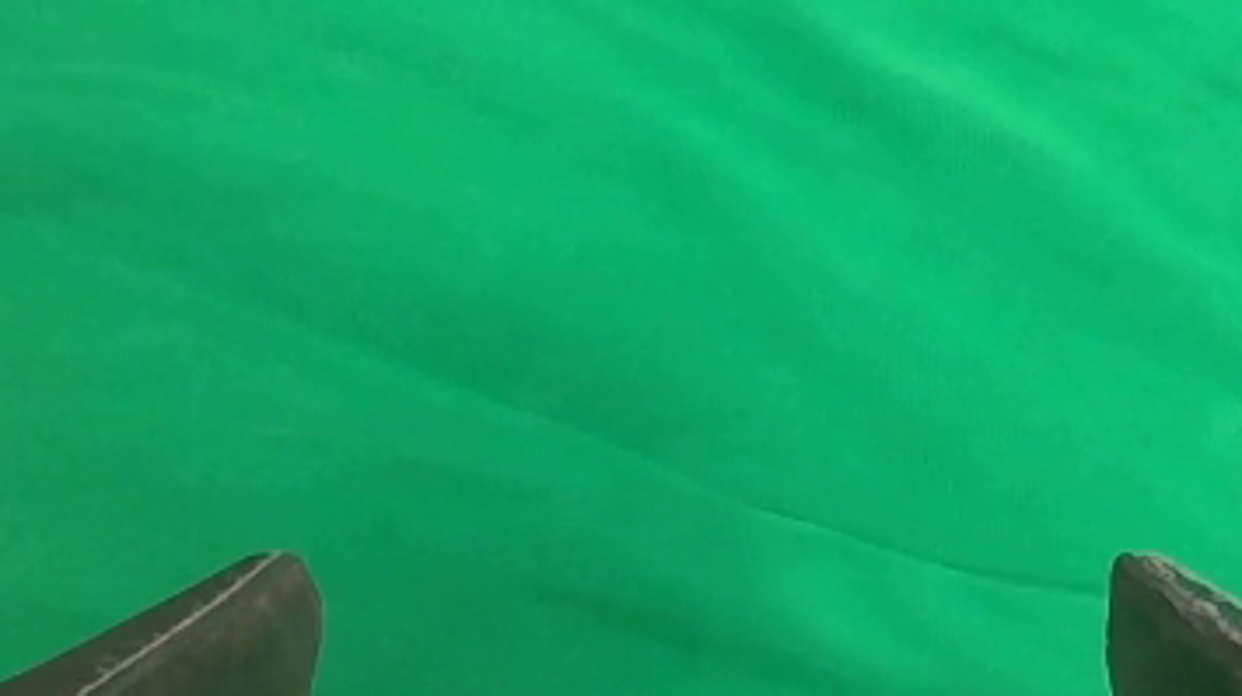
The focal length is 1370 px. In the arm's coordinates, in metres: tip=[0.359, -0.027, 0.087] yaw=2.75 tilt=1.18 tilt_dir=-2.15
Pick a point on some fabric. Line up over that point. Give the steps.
Fabric: at (708, 106)
Spot straight below the gripper: (532, 648)
Offset right in the picture ≈ 0.027 m
Offset up in the picture ≈ 0.100 m
Picture right, in the arm's axes = (cos(yaw), sin(yaw)) = (cos(2.75), sin(2.75)) = (-0.924, 0.382)
Picture up, in the arm's axes = (-sin(yaw), cos(yaw)) = (-0.382, -0.924)
Move = offset right * picture right + offset up * picture up = 0.027 * (-0.924, 0.382) + 0.100 * (-0.382, -0.924) = (-0.063, -0.082) m
Goal = tip + move = (0.359, -0.027) + (-0.063, -0.082) = (0.296, -0.109) m
Distance to move = sqrt((-0.063)^2 + (-0.082)^2) = 0.103 m
Lined up already (within 0.02 m)? 0.103 >= 0.02, so no
